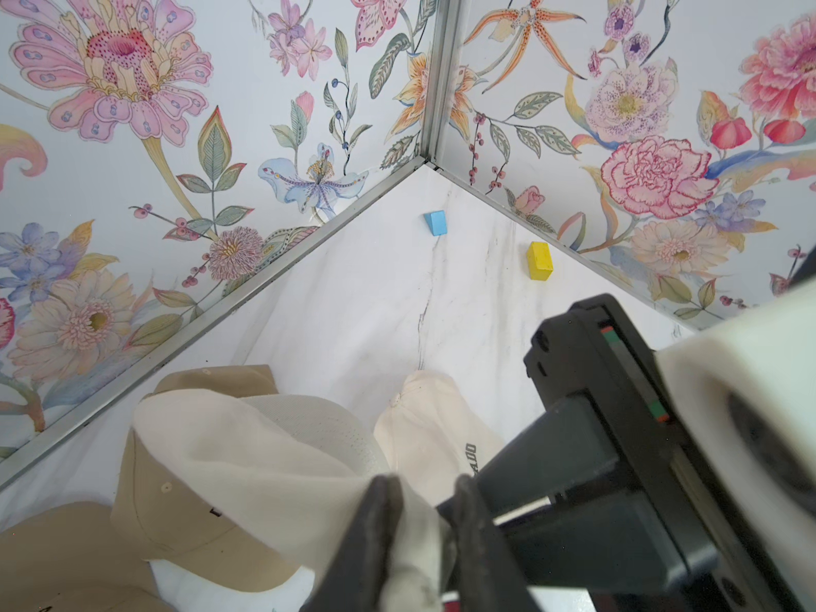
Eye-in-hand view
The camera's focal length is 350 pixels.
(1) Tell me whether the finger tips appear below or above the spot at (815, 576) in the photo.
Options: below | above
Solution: above
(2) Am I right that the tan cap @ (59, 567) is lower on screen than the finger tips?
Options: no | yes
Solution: yes
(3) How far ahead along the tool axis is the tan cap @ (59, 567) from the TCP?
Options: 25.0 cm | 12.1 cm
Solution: 12.1 cm
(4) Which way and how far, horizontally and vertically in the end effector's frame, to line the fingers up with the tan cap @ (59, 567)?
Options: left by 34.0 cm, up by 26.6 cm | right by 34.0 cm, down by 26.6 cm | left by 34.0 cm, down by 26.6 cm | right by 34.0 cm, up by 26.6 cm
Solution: left by 34.0 cm, down by 26.6 cm
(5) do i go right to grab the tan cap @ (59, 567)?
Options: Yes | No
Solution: No
